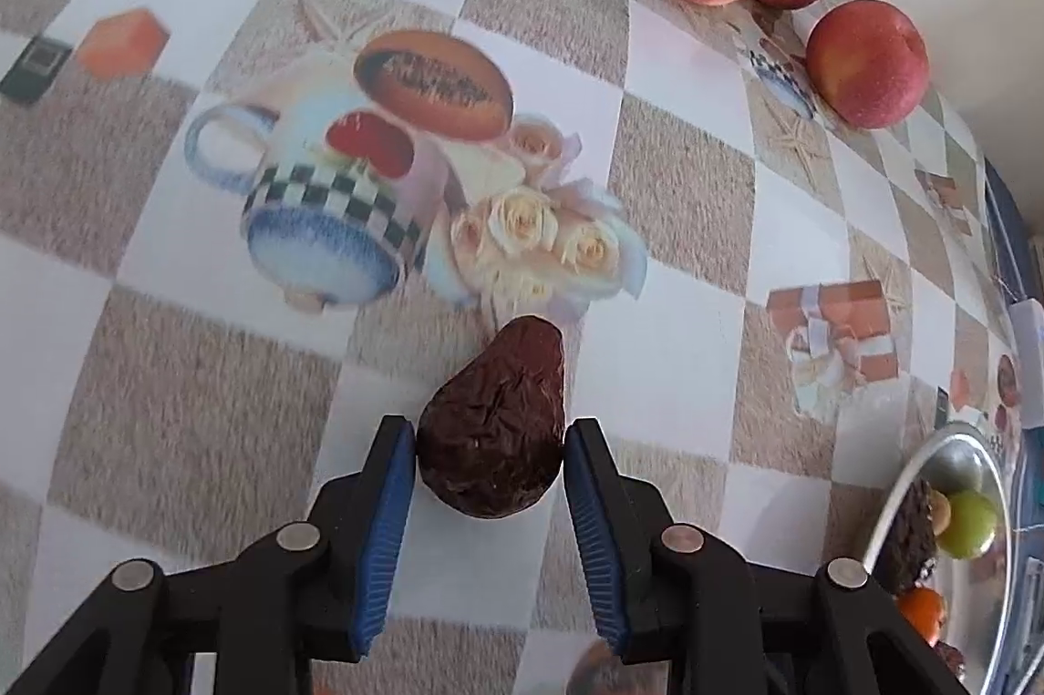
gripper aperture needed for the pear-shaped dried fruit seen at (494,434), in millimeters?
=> 33 millimeters
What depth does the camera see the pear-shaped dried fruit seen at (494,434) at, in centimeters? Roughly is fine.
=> 12 centimeters
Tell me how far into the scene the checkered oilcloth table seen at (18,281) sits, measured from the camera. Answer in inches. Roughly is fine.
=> 4 inches
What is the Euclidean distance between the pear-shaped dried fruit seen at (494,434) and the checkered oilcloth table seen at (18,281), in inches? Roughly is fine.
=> 5 inches
